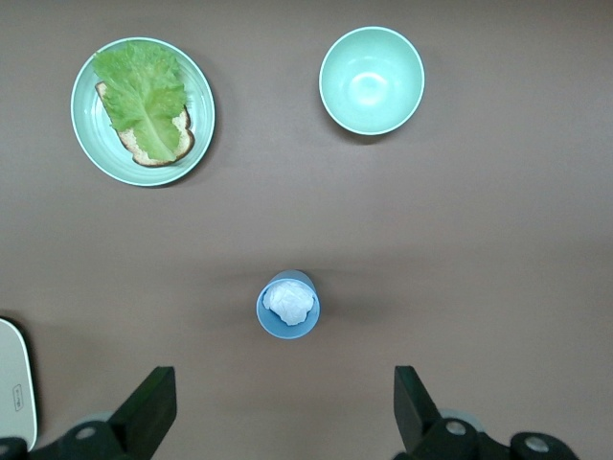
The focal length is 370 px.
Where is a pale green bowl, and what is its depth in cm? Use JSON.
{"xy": [371, 74], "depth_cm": 51.2}
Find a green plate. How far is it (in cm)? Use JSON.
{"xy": [99, 139], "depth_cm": 52.7}
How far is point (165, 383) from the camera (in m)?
0.140
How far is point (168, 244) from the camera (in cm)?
55.6
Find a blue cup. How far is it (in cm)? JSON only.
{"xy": [275, 326], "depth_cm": 49.4}
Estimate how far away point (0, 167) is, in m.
0.543
